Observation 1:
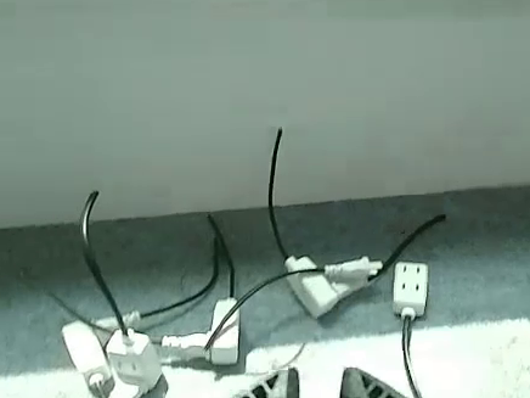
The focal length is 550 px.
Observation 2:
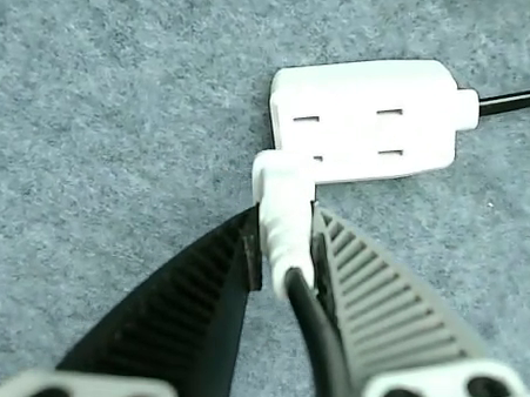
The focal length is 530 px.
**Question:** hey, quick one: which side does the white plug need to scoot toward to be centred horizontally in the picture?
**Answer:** left

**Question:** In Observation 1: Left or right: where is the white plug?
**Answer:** right

